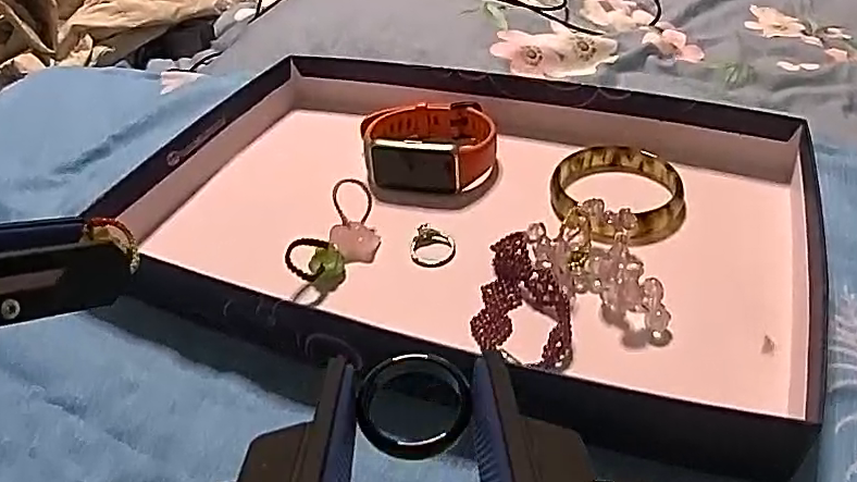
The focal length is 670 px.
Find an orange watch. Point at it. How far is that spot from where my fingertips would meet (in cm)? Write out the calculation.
Where the fingertips would meet: pixel (415, 399), depth ≈ 12.9 cm
Orange watch: pixel (414, 146), depth ≈ 30.4 cm
Ahead = object depth − fingertip depth = 30.4 − 12.9 = 17.5 cm
Right of the fingertips ≈ 0.1 cm
Down from the fingertips ≈ -6.8 cm
Distance = √(ahead² + right² + down²) = √(17.5² + 0.1² + (-6.8)²) = 18.8 cm
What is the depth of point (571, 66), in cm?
61.9
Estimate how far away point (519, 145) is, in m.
0.341
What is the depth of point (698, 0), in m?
0.827
